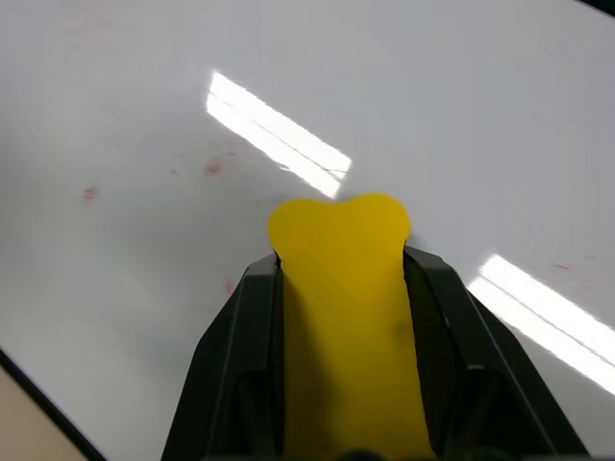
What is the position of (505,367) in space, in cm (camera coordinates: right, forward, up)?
(3.3, 6.1, -2.2)

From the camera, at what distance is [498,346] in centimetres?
6.4

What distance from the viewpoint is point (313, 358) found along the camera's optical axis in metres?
0.083

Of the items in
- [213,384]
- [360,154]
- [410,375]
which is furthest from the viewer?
[360,154]

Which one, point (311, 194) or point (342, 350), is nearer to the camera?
point (342, 350)

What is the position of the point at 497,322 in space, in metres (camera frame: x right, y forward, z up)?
(0.036, 0.069, -0.017)

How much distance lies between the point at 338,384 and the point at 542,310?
6.3 cm

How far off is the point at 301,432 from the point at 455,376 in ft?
0.115

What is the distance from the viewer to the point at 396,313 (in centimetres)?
8.5

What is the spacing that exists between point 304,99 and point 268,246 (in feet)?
0.163

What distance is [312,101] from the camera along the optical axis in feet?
0.408

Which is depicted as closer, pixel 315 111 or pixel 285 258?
pixel 285 258

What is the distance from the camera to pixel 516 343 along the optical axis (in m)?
0.066

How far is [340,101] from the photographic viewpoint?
0.404ft

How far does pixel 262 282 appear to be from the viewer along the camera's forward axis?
8.0 cm

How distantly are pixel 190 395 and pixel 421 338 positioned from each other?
0.153 ft

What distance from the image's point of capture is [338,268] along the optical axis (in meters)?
0.090

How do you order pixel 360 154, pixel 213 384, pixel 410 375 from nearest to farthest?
pixel 213 384 → pixel 410 375 → pixel 360 154

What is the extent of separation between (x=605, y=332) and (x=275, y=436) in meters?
0.093

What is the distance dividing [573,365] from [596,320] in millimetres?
14

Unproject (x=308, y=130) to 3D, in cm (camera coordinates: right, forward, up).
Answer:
(0.2, 12.3, 3.3)

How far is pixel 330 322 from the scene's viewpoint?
0.281ft

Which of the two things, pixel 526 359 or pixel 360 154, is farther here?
pixel 360 154
